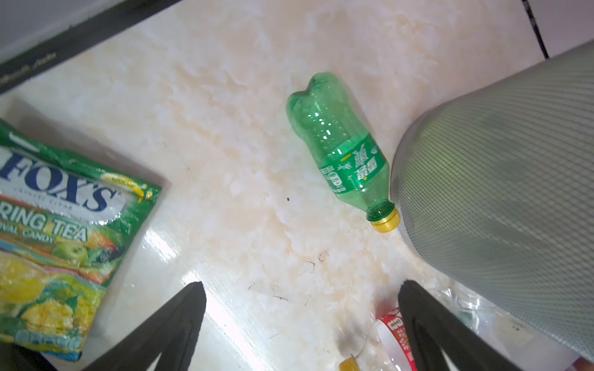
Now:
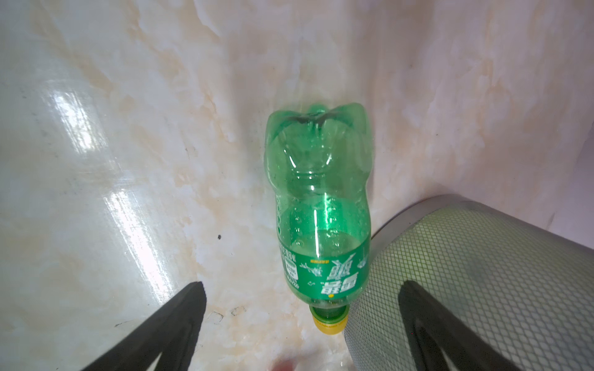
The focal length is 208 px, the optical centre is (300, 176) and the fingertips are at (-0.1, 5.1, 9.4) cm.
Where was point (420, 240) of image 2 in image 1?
[429, 139]
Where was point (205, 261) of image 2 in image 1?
[286, 220]
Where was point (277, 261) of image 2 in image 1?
[332, 205]
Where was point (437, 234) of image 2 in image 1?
[439, 127]
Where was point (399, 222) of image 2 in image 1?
[406, 142]
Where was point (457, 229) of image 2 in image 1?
[451, 116]
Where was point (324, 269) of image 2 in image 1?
[351, 161]
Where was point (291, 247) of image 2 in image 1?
[326, 161]
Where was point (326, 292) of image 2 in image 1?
[361, 177]
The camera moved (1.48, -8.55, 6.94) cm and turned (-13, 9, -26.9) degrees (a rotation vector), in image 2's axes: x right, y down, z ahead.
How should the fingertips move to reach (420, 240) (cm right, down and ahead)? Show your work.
Match in image 1: (429, 139)
Lens distortion: small
Corrected for the turn = (429, 139) rotated by (13, -9, 26.9) degrees = (405, 148)
Shift in y = 148 - 240 = -92 px
Pixels from centre = 148 - 176 = -28 px
Depth = (focal length · move down - pixels from centre · move ahead) / shift = (208 · (-8.55) - (-28) · 6.94) / (-92) = (-1778.4 - (-194.32)) / (-92) = -1584.08 / (-92) = 17.2 cm
Right of the camera ≈ 9.9 cm
Down from the camera ≈ 5.0 cm
From the fingertips = (right, down, depth) - fingertips = (9.9, 5.0, 17.2) - (-0.1, 5.1, 9.4) = (10.0, -0.1, 7.8) cm
Is that point where the fingertips would close? no
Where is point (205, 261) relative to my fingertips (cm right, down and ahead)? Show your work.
Match in image 1: (286, 220)
Lens distortion: small
Corrected for the turn = (286, 220) rotated by (13, -9, 26.9) degrees = (246, 156)
Shift in y = 156 - 261 = -105 px
Pixels from centre = 156 - 176 = -20 px
Depth = (focal length · move down - pixels from centre · move ahead) / shift = (208 · (-8.55) - (-20) · 6.94) / (-105) = (-1778.4 - (-138.8)) / (-105) = -1639.6 / (-105) = 15.6 cm
Right of the camera ≈ -7.2 cm
Down from the camera ≈ 6.0 cm
From the fingertips = (right, down, depth) - fingertips = (-7.2, 6.0, 15.6) - (-0.1, 5.1, 9.4) = (-7.1, 0.9, 6.2) cm
Is that point where the fingertips would close? no
